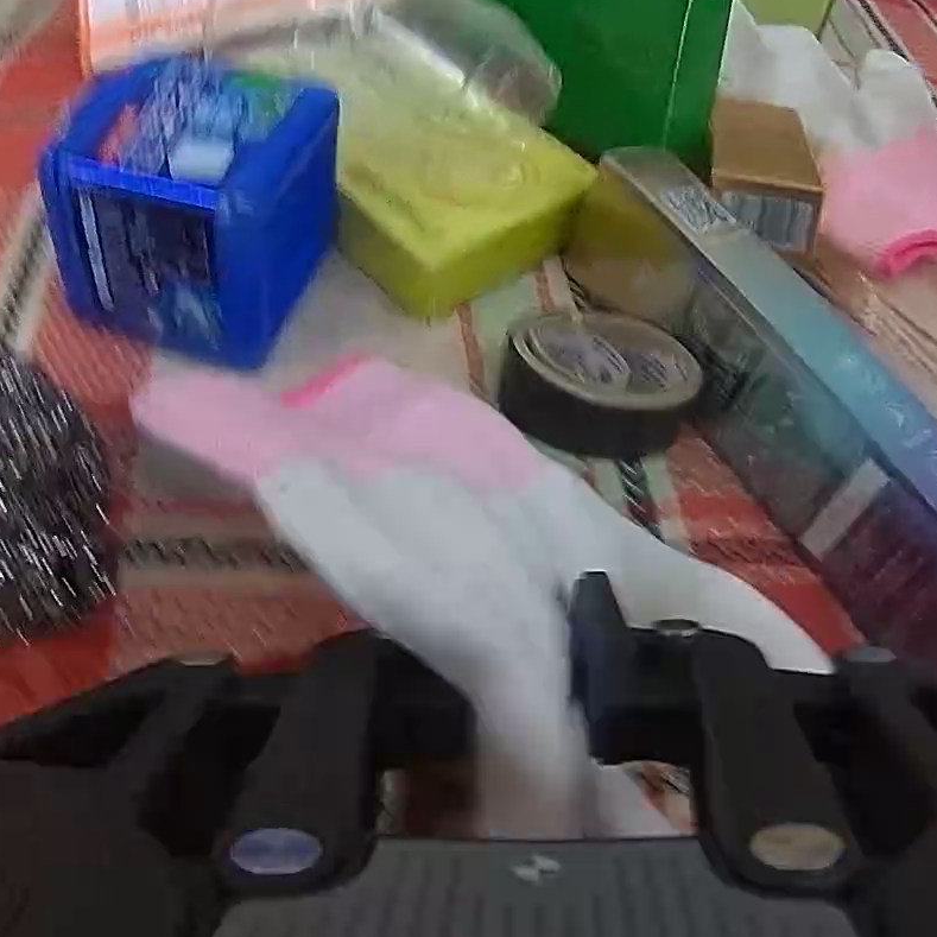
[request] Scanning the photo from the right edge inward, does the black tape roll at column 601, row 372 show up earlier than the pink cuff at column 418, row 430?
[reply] yes
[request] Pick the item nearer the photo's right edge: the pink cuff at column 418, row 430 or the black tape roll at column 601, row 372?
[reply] the black tape roll
